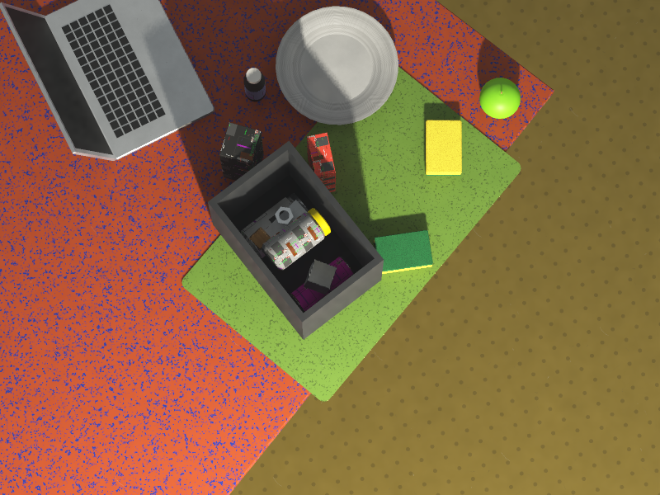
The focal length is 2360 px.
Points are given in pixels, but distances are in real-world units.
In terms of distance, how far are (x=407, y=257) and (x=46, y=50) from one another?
2.759ft

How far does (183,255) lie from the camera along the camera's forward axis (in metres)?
4.786

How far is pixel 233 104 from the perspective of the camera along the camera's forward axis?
4847 mm

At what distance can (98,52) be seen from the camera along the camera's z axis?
15.927 ft

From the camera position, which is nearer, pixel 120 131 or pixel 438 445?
pixel 120 131

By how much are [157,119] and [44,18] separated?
0.316m

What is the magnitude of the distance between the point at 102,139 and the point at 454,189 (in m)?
0.723

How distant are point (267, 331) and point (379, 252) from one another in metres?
0.275

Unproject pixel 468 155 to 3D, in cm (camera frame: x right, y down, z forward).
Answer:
(28.3, -18.8, 482.4)

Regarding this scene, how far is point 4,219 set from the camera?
4.800 metres

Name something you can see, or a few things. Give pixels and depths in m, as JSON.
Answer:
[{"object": "bottle", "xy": [254, 85], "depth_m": 4.743}, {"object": "block", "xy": [320, 276], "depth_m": 4.663}]

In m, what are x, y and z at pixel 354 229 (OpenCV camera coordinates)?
(0.047, -0.034, 4.569)

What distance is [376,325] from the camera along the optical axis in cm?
475.5

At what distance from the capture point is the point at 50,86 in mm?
4678

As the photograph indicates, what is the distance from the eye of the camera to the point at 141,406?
4.726 m

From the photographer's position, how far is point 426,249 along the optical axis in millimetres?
4757

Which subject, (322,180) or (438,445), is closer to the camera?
(322,180)
